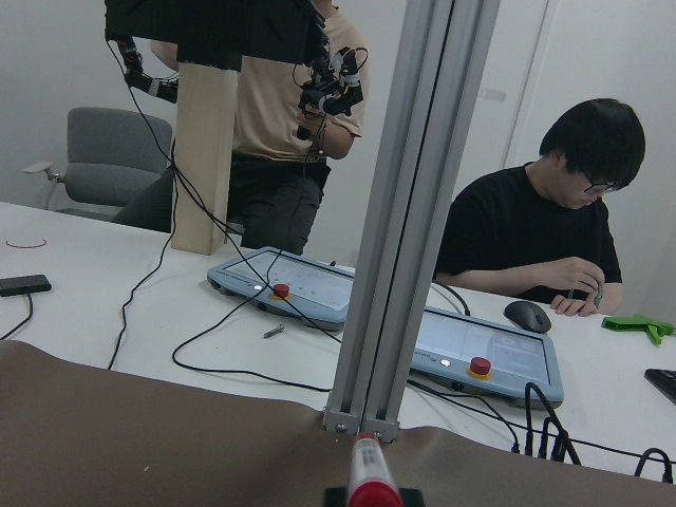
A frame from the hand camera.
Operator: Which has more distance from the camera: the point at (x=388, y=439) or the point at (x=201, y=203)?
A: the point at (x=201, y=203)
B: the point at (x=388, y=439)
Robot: A
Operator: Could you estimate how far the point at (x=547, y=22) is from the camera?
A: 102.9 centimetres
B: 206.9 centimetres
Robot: B
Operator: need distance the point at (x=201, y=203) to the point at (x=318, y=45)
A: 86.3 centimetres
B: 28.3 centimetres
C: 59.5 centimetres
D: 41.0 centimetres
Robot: D
